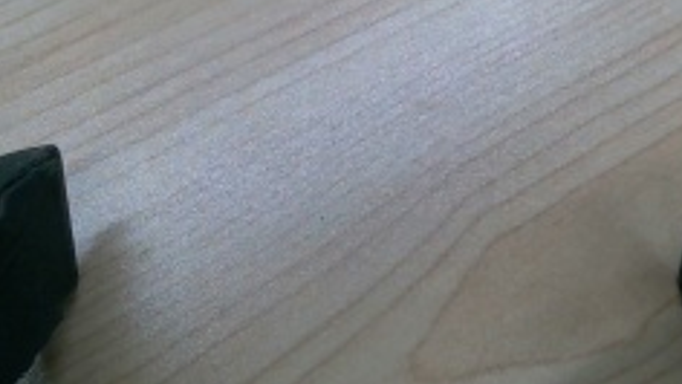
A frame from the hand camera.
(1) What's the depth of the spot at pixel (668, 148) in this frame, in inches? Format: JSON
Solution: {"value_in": 4.3}
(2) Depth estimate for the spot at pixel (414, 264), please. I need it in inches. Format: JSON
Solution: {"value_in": 3.9}
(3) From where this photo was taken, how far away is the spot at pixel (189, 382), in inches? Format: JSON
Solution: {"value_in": 3.6}
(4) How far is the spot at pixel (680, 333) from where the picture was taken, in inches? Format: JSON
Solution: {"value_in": 3.9}
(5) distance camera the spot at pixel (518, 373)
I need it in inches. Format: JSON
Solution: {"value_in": 3.7}
